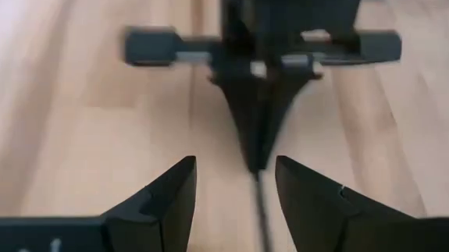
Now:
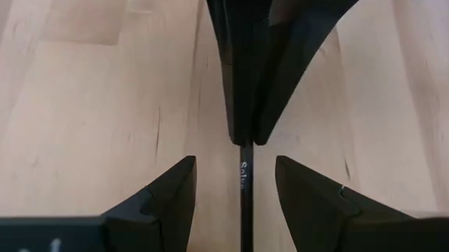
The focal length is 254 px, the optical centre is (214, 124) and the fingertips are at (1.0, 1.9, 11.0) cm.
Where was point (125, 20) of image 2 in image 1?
[139, 92]
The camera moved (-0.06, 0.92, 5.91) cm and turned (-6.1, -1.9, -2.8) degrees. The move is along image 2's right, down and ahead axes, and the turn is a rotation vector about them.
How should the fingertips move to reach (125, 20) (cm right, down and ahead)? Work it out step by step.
In image 1: (139, 92)
Lens distortion: small
Without the rotation = (139, 92) rotated by (6.1, 1.9, 2.8) degrees = (149, 61)
Disparity in y = 61 - 20 = 41 px
Pixels from centre = 61 - 124 = -63 px
Depth = (focal length * move down - pixels from centre * move ahead) / disparity = (254 * 0.92 - (-63) * 5.91) / 41 = (233.68 - (-372.33)) / 41 = 606.01 / 41 = 14.8 cm
Right of the camera = (x - centre x) * depth / focal length = (125 - 214) * 14.8 / 254 = -5.2 cm
Down from the camera = (y - centre y) * depth / focal length = (20 - 124) * 14.8 / 254 = -6.1 cm
From the fingertips = (right, down, depth) - fingertips = (-5.2, -6.1, 14.8) - (1.0, 1.9, 11.0) = (-6.2, -8.0, 3.8) cm
Between the fingers? no
